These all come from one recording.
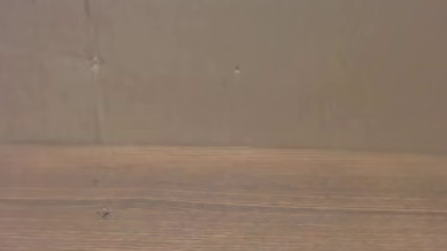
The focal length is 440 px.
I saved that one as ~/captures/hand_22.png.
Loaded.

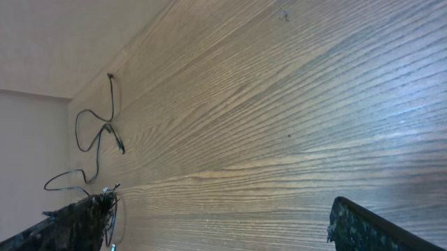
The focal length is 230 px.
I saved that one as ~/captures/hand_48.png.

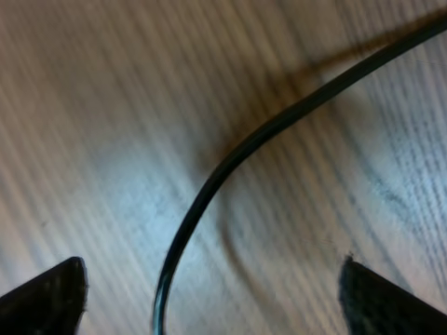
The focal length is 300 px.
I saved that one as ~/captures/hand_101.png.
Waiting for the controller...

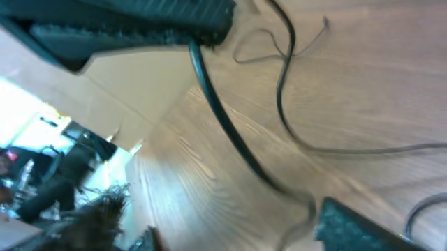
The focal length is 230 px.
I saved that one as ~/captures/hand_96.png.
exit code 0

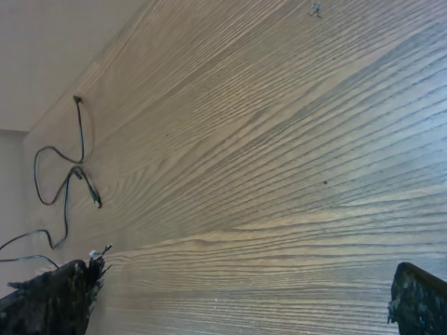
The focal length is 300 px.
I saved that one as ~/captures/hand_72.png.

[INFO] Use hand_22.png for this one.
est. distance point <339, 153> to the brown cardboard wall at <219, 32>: 0.235 metres.
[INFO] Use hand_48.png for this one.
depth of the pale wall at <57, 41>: 0.562 metres.
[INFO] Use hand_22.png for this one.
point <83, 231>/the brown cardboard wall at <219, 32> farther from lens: The brown cardboard wall at <219, 32>.
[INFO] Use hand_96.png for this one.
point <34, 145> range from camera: 3.211 metres.
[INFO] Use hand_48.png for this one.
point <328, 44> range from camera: 0.279 metres.
